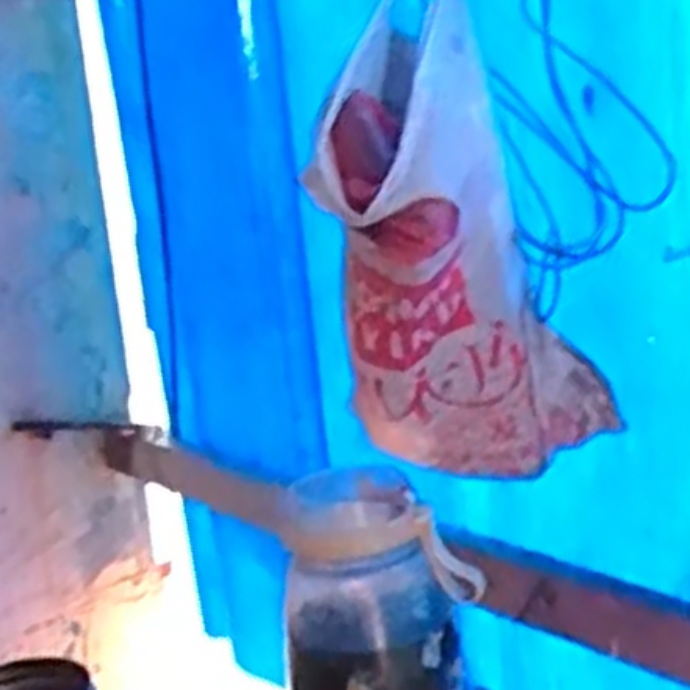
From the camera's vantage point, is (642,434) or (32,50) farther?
(32,50)

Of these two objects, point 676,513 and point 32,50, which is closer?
point 676,513

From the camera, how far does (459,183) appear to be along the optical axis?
612mm

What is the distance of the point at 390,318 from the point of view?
65.8 centimetres

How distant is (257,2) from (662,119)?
441mm

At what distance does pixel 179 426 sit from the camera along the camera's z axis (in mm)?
1210

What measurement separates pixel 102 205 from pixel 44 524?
343 mm

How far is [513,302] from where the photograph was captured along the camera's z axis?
701 millimetres

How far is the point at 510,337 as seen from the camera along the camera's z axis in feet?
2.349

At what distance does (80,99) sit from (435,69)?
0.698 meters

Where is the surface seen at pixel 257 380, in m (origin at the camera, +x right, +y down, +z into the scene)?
(-0.081, 0.034, 1.096)

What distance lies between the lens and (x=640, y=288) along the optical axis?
732 millimetres

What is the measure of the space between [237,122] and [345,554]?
1.656 feet

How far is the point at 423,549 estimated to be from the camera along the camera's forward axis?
2.374 ft

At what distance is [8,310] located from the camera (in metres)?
1.160

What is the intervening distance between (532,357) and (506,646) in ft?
1.056

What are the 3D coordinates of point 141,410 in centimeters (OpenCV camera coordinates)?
(-23.1, 7.6, 134.1)

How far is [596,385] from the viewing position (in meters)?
0.731

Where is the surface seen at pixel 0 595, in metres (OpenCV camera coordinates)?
(-0.345, 0.254, 1.199)

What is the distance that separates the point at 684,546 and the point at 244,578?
1.855 ft
